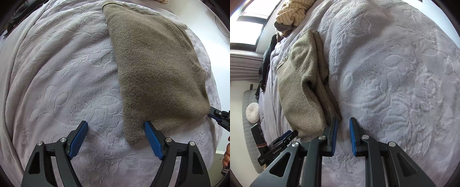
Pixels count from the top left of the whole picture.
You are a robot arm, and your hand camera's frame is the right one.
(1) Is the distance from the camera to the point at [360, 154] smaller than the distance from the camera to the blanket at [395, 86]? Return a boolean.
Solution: true
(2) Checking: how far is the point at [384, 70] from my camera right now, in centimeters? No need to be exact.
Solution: ~10cm
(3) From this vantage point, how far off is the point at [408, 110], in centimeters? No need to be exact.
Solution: ~8cm
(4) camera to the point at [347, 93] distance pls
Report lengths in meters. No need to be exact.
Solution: ~0.13m
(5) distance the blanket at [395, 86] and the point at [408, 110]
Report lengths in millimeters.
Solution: ~33mm
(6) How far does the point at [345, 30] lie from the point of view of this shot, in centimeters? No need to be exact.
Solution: ~11cm
